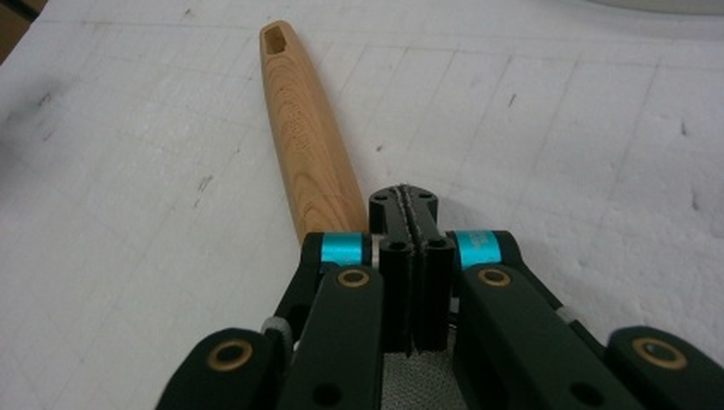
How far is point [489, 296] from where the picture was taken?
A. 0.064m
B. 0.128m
A. 0.064m
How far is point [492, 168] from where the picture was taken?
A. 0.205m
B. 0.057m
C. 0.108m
C. 0.108m
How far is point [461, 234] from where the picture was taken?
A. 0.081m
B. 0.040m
A. 0.081m
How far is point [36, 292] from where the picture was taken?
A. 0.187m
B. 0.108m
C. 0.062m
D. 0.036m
A. 0.187m
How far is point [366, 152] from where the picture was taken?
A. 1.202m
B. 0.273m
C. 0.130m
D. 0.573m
C. 0.130m
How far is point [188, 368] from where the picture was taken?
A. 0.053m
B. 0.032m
A. 0.053m
